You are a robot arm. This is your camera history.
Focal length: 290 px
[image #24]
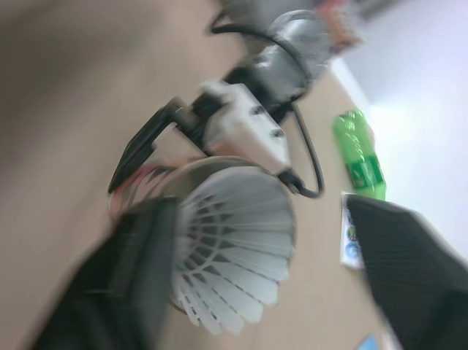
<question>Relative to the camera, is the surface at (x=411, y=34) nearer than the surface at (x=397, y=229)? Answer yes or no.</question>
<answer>No</answer>
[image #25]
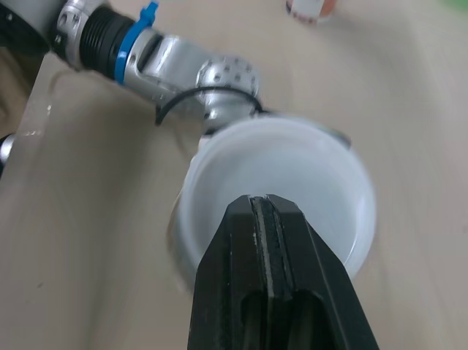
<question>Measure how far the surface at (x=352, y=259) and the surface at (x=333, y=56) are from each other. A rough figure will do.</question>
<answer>13 inches</answer>
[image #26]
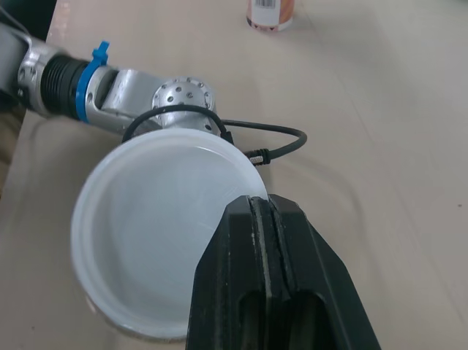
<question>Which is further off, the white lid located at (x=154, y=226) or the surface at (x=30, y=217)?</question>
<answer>The surface at (x=30, y=217)</answer>
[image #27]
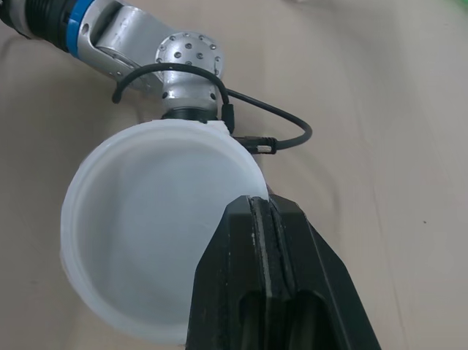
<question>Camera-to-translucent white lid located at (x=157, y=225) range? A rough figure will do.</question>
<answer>4 inches</answer>
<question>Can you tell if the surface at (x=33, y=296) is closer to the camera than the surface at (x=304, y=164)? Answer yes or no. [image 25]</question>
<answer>No</answer>
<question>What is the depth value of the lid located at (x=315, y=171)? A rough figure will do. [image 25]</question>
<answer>4 inches</answer>
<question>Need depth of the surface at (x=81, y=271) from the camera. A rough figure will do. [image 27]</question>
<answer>3 inches</answer>
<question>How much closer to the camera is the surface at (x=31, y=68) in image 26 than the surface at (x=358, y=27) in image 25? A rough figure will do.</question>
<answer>6 inches</answer>
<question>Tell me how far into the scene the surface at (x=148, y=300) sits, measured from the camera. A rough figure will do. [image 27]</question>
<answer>4 inches</answer>
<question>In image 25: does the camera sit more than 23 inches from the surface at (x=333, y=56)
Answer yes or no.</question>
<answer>No</answer>
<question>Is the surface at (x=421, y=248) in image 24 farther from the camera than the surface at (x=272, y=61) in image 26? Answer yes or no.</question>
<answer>No</answer>
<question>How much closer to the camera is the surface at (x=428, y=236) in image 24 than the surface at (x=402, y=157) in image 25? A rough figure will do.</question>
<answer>9 inches</answer>
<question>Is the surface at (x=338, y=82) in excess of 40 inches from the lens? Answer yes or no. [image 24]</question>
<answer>No</answer>
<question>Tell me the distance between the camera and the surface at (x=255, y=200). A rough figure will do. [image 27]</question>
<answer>3 inches</answer>
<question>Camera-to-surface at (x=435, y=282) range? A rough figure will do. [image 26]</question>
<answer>9 inches</answer>
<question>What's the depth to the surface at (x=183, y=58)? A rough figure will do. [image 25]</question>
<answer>9 inches</answer>
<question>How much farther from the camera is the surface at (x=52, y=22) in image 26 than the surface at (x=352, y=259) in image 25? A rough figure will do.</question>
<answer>14 inches</answer>
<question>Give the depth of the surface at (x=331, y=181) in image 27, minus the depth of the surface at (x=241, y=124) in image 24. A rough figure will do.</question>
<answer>5 inches</answer>
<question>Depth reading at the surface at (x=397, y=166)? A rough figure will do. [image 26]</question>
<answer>11 inches</answer>
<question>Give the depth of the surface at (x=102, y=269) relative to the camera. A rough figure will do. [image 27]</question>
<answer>4 inches</answer>
